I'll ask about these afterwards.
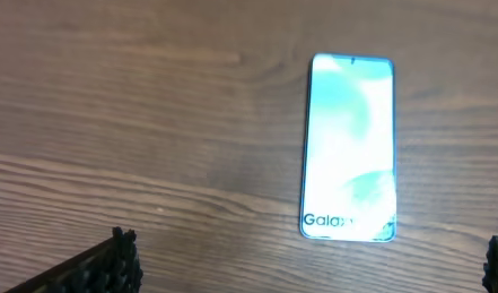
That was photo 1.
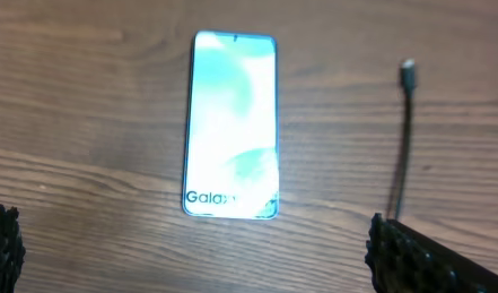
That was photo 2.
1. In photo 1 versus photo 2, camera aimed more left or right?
left
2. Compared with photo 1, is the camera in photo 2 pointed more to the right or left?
right
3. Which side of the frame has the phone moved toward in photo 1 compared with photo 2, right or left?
right
